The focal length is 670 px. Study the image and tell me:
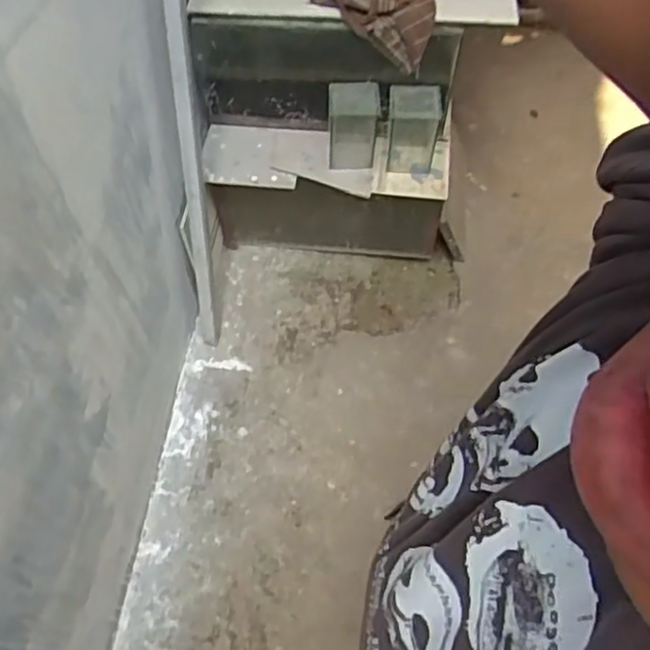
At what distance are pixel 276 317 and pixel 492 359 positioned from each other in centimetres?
56.6

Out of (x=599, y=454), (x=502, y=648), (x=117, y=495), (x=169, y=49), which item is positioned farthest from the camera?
(x=117, y=495)

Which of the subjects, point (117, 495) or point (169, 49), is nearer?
point (169, 49)

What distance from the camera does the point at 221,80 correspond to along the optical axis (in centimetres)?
149.6

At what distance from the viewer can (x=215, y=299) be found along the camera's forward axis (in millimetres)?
1755

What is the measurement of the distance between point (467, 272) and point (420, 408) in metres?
0.440

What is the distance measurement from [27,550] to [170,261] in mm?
671

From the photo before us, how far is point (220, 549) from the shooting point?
5.036 feet

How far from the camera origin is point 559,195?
210.4 cm

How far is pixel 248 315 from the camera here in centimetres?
178.6

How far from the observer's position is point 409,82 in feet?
4.836

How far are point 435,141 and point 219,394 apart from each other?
822 mm

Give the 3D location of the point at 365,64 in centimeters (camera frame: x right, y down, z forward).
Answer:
(8.9, -57.2, 144.1)

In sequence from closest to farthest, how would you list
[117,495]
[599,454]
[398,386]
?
[599,454] < [117,495] < [398,386]

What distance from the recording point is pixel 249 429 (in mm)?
1672

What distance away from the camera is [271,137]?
1.617 meters

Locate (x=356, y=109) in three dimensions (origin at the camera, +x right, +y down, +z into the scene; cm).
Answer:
(7.1, -48.8, 149.3)

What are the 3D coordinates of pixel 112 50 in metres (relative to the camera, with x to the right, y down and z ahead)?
(-0.341, -0.441, 1.020)

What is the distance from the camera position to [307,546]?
1563 mm

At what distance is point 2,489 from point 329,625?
0.828m

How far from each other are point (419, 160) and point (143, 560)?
43.75 inches

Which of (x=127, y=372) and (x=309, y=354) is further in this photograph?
(x=309, y=354)

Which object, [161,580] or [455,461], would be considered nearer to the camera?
[455,461]
